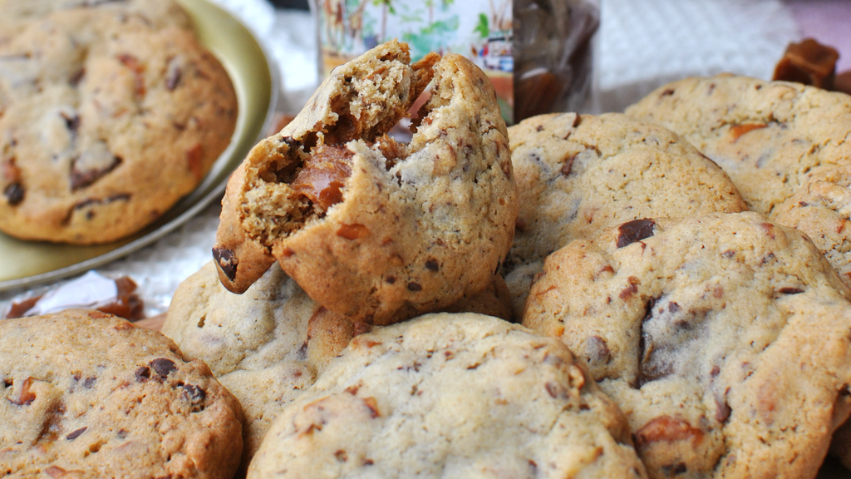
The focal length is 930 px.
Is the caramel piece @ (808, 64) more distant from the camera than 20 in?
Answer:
no
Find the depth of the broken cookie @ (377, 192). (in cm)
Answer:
The broken cookie @ (377, 192) sits about 18.8 cm away.
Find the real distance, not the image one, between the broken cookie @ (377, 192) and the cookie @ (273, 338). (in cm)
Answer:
~5.6 cm
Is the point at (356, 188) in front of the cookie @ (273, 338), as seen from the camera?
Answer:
yes
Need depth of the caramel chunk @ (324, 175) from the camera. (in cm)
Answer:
Roughly 19.2 cm from the viewpoint.
